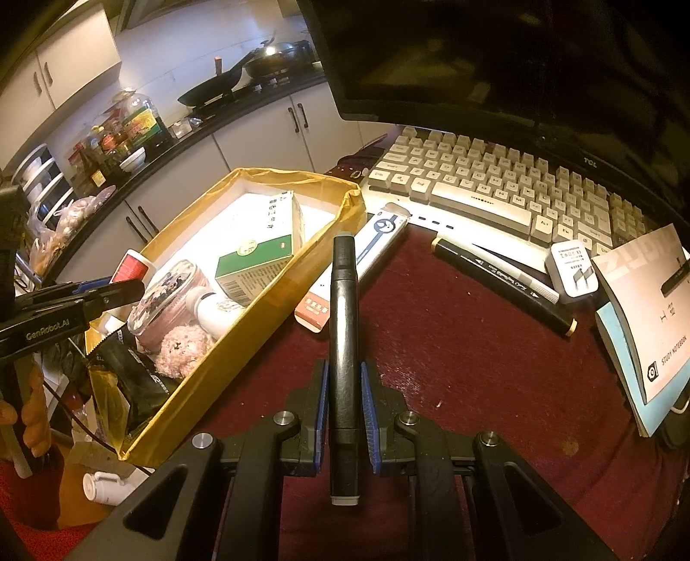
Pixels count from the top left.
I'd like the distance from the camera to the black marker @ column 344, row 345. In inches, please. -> 4.8 inches
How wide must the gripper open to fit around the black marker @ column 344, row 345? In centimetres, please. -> 1.4 centimetres
